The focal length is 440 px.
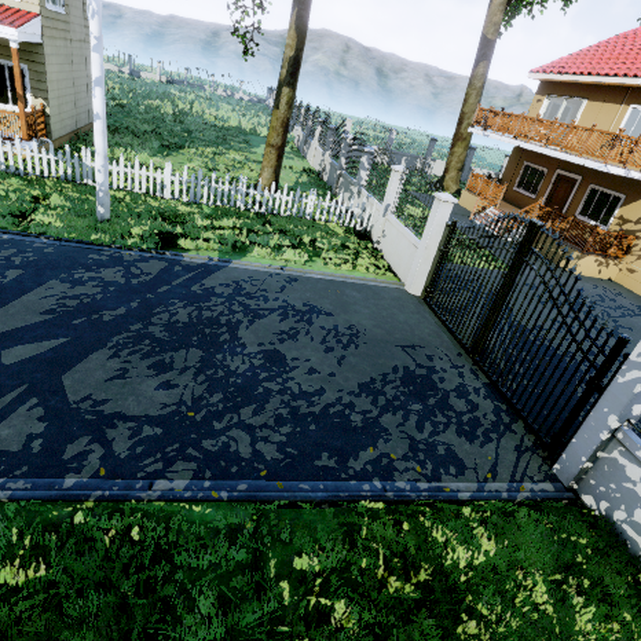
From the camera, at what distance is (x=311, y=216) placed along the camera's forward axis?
14823 millimetres

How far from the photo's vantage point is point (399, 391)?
7.44 m

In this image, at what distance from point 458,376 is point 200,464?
5.18m

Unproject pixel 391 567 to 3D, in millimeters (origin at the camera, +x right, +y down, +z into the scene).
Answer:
(729, 2555, 4384)

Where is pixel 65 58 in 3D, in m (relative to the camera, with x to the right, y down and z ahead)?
(-9.09, -9.26, 16.21)

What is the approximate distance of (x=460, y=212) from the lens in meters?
23.4

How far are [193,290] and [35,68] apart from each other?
36.5 feet

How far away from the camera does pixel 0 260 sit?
27.8 ft

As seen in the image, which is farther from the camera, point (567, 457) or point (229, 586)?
point (567, 457)

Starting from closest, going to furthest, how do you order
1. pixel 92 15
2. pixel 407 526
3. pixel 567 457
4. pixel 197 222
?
pixel 407 526 → pixel 567 457 → pixel 92 15 → pixel 197 222

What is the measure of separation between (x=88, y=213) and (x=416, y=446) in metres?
9.78

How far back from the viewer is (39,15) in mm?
13741

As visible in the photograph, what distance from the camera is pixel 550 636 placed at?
3.96 m

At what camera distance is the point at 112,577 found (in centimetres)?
369

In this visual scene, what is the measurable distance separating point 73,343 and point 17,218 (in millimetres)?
5796

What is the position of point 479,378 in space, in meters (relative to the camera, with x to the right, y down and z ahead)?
(3.03, 1.14, 8.40)

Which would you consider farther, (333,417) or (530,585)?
(333,417)

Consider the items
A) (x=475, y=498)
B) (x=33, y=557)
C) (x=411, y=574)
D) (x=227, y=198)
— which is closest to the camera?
(x=33, y=557)

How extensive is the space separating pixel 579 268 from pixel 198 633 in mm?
18038

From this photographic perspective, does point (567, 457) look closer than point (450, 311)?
Yes

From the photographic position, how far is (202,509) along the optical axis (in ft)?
14.8

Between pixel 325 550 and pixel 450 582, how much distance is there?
1.32 meters

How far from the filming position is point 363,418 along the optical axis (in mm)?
6581
